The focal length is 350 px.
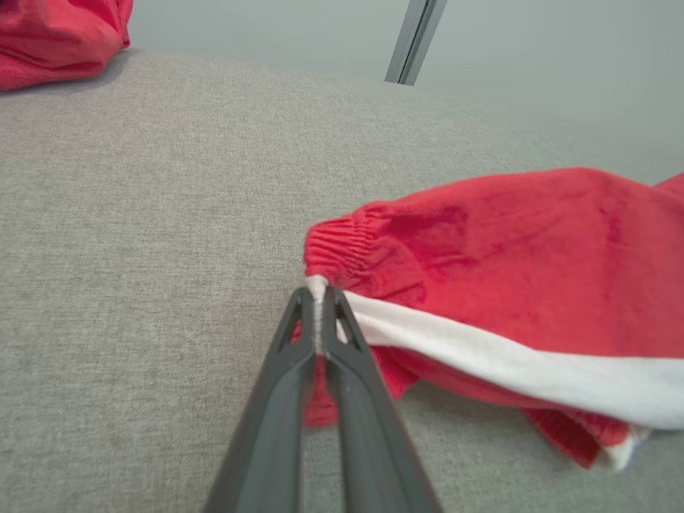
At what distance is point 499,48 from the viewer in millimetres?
653

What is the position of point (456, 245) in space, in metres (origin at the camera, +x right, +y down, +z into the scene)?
(0.043, -0.004, 0.136)

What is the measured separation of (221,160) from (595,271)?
189mm

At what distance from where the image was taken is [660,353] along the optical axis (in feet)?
0.449

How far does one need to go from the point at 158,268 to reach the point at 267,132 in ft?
0.408

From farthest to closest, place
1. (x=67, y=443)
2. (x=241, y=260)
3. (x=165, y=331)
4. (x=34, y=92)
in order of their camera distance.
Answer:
1. (x=34, y=92)
2. (x=241, y=260)
3. (x=165, y=331)
4. (x=67, y=443)

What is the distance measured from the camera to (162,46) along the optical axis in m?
0.529

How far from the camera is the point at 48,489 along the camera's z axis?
0.094m

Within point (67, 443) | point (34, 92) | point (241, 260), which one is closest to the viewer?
point (67, 443)

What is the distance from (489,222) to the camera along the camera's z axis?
0.139 m

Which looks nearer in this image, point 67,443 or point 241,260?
point 67,443

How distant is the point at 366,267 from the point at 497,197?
0.208 ft

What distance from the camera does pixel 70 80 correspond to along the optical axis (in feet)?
0.728

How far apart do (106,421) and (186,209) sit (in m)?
0.096

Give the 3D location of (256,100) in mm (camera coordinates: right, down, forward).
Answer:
(-64, -118, 259)

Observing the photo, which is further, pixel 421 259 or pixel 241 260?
pixel 241 260

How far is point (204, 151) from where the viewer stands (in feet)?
0.655

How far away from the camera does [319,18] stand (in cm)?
55.2

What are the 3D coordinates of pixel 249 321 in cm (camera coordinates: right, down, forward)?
(-3.6, 2.6, 13.9)

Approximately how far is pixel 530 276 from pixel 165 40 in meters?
0.625

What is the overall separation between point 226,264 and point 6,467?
0.094 meters

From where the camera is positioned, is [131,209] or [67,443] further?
[131,209]

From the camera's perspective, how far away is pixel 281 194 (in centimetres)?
18.9
